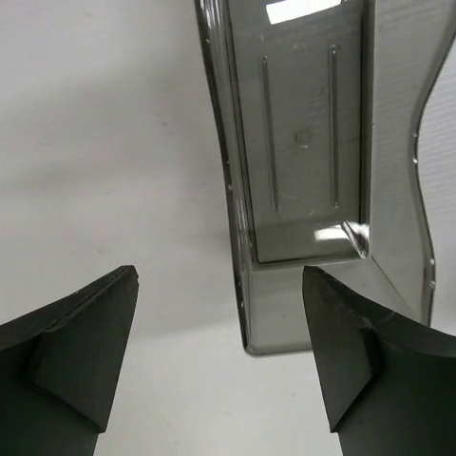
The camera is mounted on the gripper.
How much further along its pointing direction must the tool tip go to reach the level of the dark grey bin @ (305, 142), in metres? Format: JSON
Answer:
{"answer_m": 0.073}
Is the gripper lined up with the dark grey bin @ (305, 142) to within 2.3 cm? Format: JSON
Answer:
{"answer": false}
